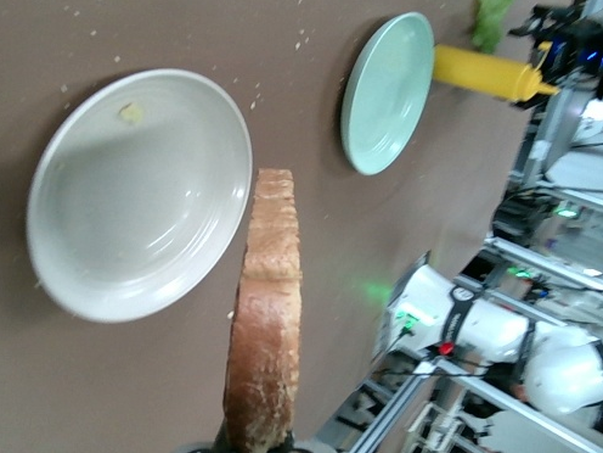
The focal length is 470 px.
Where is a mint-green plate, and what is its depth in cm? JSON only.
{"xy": [388, 85], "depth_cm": 60.2}
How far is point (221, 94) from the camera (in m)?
0.365
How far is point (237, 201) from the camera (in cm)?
43.4
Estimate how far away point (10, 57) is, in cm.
26.1
